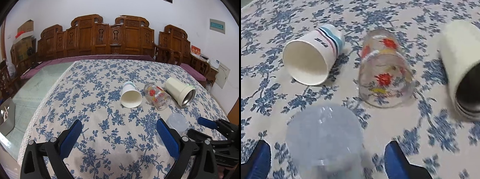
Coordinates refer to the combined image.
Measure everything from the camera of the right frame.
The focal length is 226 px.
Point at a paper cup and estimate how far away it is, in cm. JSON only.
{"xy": [312, 59], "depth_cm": 29.9}
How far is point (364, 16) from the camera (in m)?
0.47
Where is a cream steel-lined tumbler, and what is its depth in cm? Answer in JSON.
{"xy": [479, 73], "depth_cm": 22.6}
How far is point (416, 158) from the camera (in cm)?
21.0
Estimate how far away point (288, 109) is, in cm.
29.0
